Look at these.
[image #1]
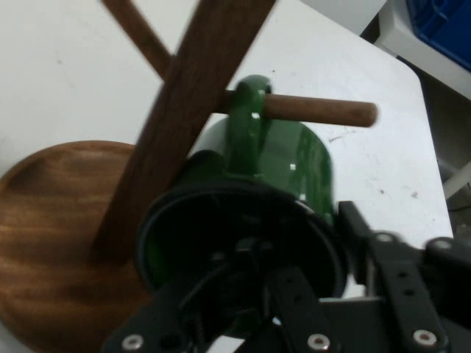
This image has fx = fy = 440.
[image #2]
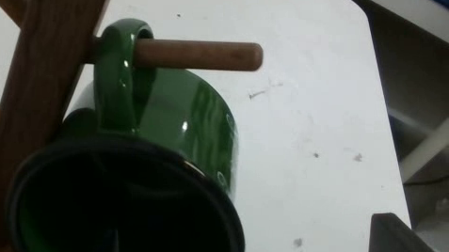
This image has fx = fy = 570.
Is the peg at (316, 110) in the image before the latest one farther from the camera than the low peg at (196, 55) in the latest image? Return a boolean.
False
